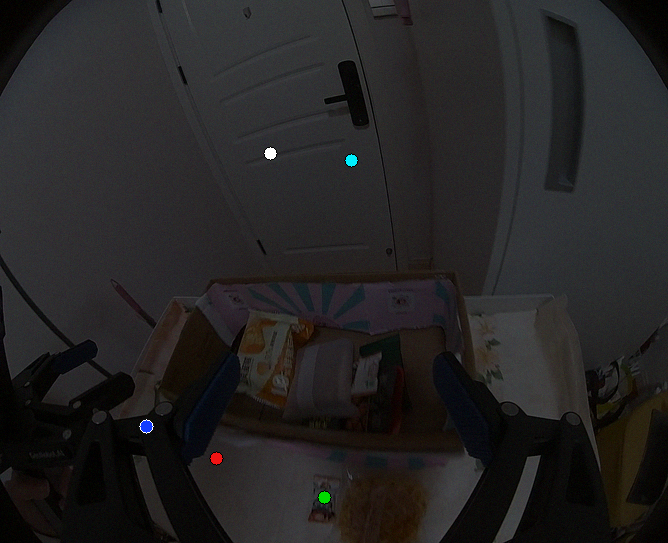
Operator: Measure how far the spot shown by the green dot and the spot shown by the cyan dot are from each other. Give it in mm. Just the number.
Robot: 1072
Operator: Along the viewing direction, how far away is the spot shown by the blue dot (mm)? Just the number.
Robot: 54
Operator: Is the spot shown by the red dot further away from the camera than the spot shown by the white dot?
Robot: nope
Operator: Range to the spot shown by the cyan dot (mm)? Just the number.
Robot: 974
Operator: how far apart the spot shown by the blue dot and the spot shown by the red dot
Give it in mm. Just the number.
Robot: 285
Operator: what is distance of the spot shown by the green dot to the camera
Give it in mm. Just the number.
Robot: 199
